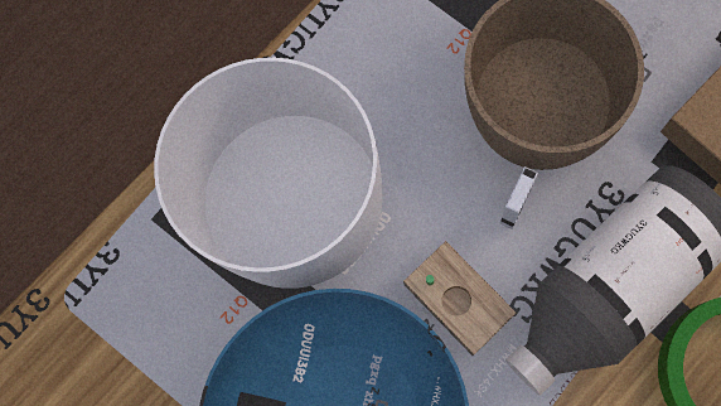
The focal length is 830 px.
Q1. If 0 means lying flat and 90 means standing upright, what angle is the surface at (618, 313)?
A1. 18°

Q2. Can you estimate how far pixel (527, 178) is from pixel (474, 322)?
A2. 9.7 cm

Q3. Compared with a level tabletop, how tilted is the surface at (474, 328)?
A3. 0°

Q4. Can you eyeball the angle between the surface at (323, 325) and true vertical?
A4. 48°

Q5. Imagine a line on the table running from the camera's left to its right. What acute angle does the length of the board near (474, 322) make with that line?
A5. 47°

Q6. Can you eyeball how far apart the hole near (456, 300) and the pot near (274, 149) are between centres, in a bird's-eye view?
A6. 13.2 cm

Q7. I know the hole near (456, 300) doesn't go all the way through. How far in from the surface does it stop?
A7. 0.9 cm

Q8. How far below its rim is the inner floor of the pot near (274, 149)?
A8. 8.7 cm

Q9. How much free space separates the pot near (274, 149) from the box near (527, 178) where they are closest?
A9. 7.8 cm

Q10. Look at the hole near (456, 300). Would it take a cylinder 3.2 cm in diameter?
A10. no

